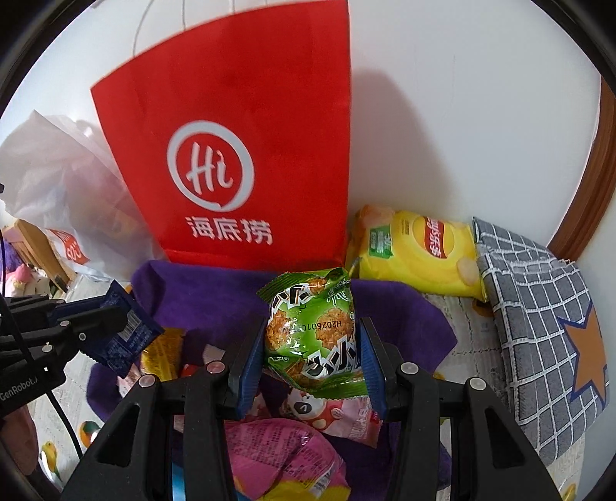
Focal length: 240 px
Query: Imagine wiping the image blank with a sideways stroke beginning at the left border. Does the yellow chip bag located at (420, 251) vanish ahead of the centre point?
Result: no
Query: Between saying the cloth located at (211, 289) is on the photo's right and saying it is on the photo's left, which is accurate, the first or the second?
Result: the second
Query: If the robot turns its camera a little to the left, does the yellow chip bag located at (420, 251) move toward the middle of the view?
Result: no
